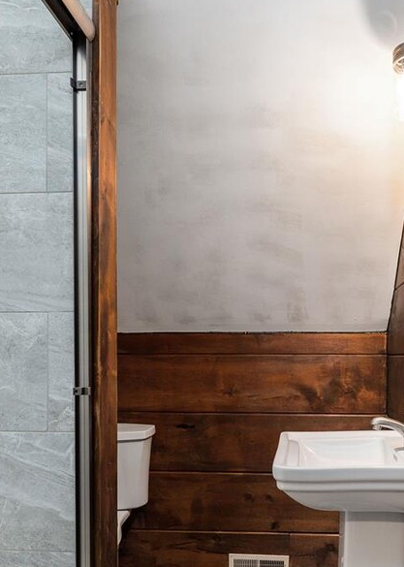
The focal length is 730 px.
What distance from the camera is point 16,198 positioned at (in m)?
1.86

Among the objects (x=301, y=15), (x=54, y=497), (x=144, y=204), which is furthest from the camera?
(x=144, y=204)

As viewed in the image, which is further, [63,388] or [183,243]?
[183,243]

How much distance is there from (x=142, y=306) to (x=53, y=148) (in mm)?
1354

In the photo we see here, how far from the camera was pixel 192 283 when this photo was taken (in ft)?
9.83

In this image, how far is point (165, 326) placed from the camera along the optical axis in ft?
10.4

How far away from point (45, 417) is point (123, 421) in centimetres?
144

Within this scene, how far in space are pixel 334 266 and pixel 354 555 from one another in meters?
1.33

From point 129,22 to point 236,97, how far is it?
413mm

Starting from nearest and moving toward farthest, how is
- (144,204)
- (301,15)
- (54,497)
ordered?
1. (54,497)
2. (301,15)
3. (144,204)

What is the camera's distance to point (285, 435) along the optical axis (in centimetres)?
222

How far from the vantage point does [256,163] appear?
2.60m

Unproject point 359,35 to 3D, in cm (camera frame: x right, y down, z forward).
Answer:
(48, -75, 225)

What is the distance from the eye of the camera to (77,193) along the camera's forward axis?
5.97 feet

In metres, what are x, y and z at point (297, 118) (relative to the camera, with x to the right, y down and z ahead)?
(0.32, -0.55, 2.46)

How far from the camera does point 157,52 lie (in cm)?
236

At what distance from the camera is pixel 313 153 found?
2.54m

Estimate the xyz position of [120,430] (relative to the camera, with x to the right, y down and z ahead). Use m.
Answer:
(-0.33, 0.60, 2.95)

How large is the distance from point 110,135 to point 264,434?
1.67 m

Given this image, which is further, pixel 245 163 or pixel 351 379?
pixel 351 379

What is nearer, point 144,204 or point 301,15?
point 301,15

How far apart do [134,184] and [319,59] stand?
0.80m

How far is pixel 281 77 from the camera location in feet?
7.79
